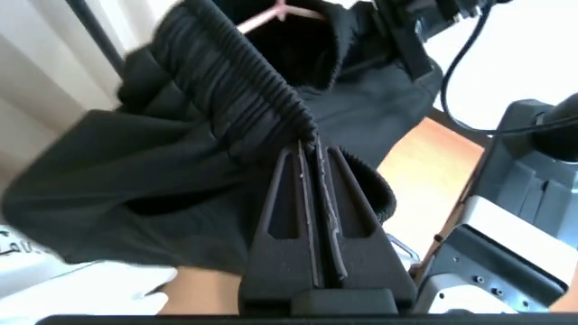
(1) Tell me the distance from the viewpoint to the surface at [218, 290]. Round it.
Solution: about 116 centimeters
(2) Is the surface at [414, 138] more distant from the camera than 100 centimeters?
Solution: yep
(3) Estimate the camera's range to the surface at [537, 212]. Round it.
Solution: about 40 centimeters
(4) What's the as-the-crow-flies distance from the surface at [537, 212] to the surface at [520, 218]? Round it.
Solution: about 3 centimeters
